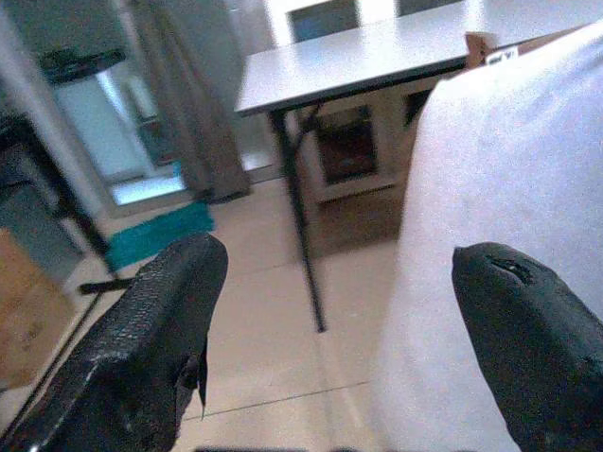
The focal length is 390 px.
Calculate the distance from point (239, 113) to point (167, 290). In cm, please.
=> 72.1 cm
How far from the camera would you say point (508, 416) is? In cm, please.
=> 7.7 cm
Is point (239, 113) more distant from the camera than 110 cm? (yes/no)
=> No
